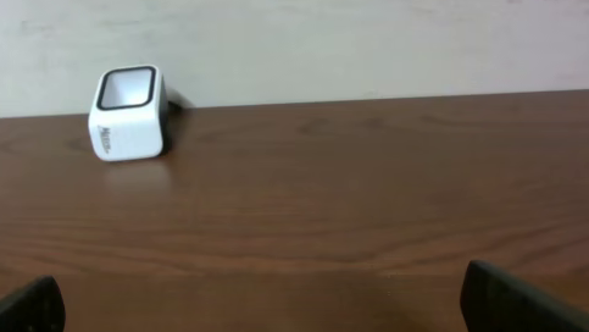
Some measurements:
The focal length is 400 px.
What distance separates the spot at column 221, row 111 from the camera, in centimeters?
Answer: 60.3 cm
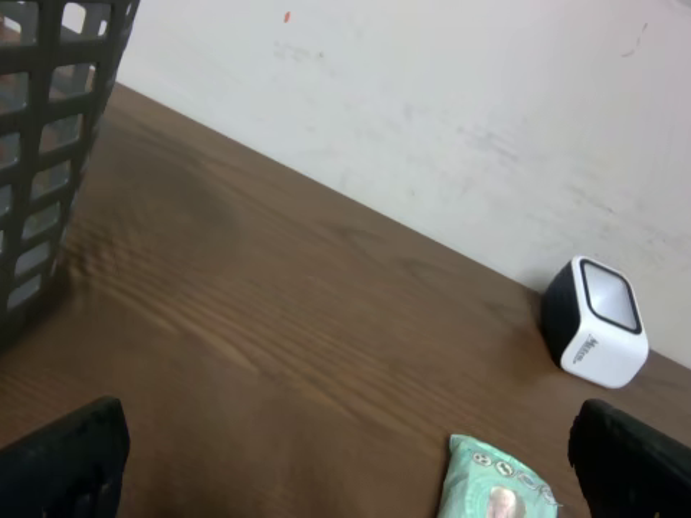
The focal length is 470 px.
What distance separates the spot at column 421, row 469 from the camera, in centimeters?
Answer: 31.1 cm
